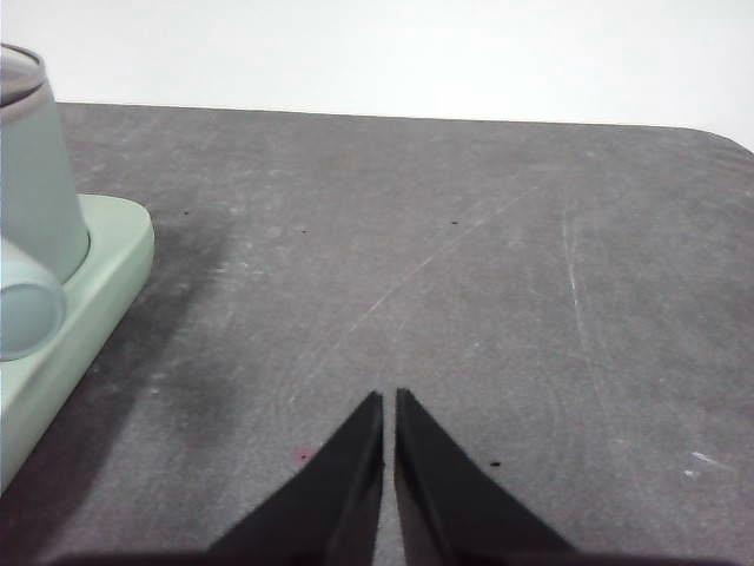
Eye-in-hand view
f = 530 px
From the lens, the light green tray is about 11 in away.
